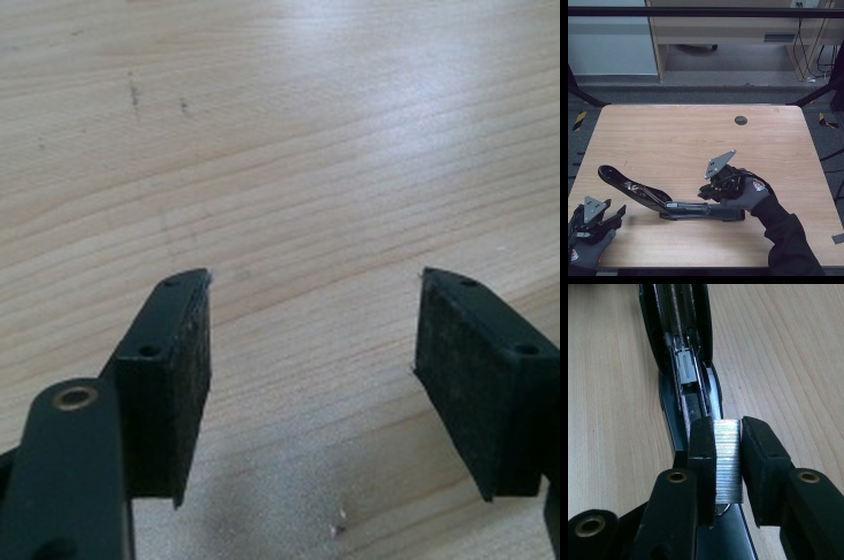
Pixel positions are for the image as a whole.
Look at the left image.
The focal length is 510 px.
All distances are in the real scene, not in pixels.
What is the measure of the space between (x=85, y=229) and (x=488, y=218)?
14.4cm

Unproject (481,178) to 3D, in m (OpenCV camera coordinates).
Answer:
(0.075, -0.038, 0.191)

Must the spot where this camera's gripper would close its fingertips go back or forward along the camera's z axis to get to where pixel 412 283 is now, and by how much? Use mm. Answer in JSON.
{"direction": "forward", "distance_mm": 48}

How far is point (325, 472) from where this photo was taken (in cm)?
12.8

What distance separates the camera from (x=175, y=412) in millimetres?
75

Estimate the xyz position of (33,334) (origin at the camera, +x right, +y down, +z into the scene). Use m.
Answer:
(-0.077, 0.017, 0.155)

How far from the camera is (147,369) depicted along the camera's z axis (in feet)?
0.237

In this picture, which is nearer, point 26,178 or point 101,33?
point 26,178

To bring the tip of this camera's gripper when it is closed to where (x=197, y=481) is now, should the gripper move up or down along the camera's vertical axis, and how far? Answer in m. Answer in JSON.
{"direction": "down", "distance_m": 0.044}

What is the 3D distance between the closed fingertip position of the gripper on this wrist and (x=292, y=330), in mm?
40

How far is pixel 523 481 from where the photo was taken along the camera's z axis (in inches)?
3.04

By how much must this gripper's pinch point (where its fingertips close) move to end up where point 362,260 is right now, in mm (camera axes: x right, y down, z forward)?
(21, -14, 55)

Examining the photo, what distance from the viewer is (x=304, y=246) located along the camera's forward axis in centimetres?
17.3

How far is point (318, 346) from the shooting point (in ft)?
0.491

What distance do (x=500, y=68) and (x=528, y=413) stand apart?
0.690ft

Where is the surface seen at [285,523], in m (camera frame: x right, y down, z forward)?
(0.001, 0.058, 0.121)

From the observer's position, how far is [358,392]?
140 mm

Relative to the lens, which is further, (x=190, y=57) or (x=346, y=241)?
(x=190, y=57)

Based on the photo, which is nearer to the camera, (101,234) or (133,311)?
(133,311)

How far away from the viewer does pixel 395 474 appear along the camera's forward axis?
127mm

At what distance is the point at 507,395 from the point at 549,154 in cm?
15.8

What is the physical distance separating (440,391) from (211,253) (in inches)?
3.86

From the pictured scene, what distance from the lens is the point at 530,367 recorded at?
2.79 inches

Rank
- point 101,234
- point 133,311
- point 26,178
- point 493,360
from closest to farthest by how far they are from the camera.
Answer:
1. point 493,360
2. point 133,311
3. point 101,234
4. point 26,178

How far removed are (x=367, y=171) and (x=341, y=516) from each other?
12.5cm

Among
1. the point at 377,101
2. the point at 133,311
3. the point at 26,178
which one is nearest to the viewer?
the point at 133,311
